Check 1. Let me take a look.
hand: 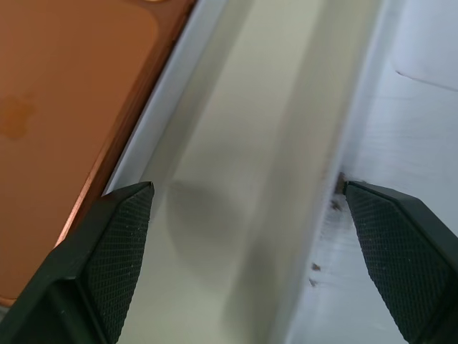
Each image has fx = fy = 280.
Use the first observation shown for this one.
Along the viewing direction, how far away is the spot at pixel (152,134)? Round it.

0.10m

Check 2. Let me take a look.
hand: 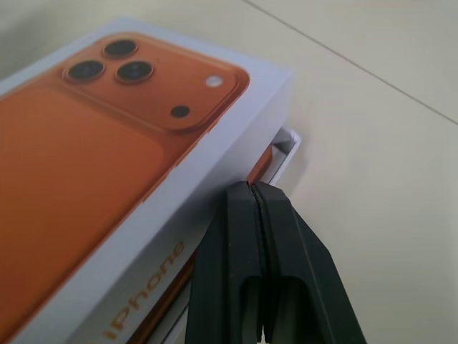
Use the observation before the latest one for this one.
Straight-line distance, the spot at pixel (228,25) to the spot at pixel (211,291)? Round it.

0.11m

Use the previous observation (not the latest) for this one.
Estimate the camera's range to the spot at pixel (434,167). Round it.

0.11m

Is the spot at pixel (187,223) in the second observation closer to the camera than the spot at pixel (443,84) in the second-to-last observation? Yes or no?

yes

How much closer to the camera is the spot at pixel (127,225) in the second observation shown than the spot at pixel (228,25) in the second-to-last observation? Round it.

0.05m

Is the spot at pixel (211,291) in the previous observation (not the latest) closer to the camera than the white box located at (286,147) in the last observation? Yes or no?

yes

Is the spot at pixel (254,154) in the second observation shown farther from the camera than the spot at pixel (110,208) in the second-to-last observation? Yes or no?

yes

